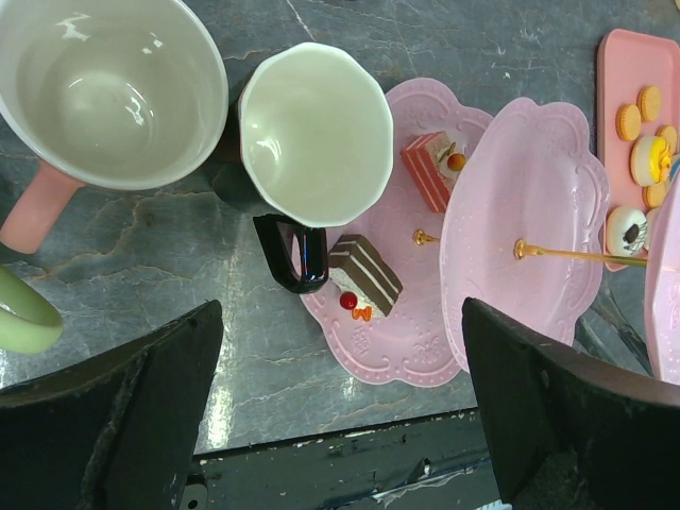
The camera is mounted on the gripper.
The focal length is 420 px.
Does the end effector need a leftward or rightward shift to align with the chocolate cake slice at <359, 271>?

Right, judging by the image.

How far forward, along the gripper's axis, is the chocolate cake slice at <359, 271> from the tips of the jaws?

11.3 cm in the pointing direction.

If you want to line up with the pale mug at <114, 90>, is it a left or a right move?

Left, no doubt.

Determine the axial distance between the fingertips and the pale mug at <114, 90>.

Approx. 14.4 cm.

